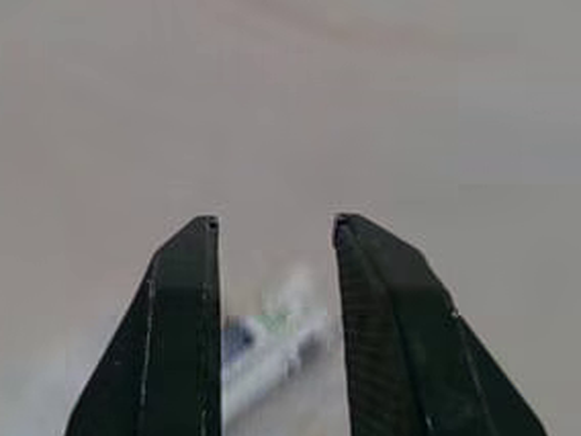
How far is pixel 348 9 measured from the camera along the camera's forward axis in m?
0.429

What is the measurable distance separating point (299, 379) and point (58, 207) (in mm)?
132

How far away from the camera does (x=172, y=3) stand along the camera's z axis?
0.444m

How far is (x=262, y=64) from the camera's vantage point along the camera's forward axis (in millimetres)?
405

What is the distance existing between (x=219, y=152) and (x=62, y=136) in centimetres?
7.7

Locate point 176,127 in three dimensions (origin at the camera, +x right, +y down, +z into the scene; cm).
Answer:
(-5.2, -4.1, 37.8)

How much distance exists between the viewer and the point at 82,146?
373 mm

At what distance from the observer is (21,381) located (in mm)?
294

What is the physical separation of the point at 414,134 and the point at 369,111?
24mm

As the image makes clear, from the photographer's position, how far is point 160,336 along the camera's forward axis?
80mm

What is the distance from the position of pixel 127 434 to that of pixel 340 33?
1.197 feet

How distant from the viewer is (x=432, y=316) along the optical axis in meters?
0.085

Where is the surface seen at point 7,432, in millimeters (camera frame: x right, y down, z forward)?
(-97, 73, 282)

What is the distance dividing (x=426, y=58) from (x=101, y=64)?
161mm

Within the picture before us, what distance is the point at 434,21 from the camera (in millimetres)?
417

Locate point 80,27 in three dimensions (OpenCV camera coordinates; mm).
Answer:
(-113, -102, 433)

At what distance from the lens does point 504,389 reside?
8.0 cm

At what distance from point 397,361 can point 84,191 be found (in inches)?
11.46
